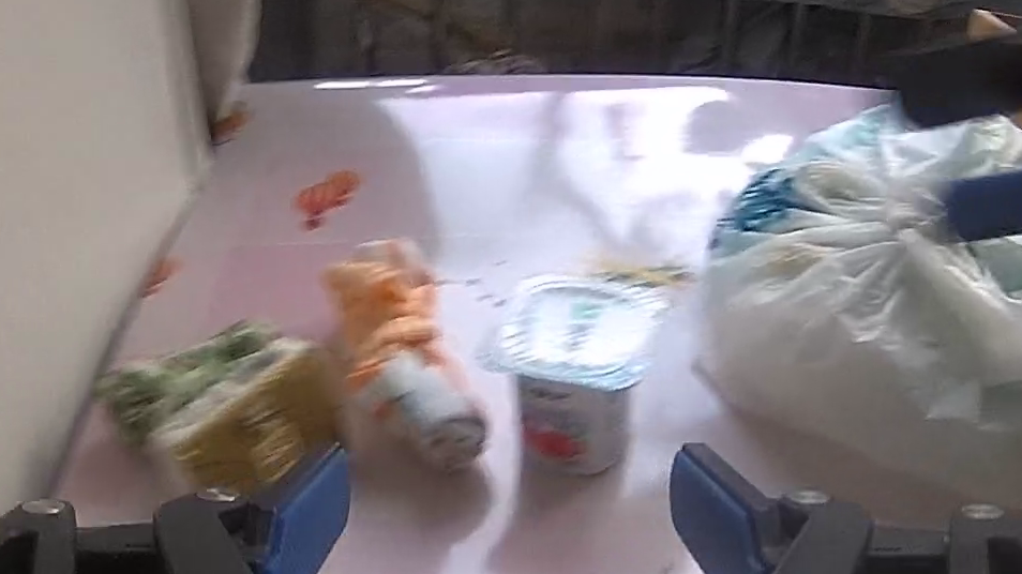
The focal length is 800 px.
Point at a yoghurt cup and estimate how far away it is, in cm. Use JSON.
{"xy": [575, 372], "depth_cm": 29.3}
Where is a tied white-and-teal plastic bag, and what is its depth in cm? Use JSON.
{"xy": [919, 313], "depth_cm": 30.8}
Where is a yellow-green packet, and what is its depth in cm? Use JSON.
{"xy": [225, 403], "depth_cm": 28.7}
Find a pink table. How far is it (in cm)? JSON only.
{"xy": [566, 570], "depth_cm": 28.4}
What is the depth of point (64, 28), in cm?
33.4
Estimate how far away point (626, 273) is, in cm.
44.6
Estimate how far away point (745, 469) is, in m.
0.324
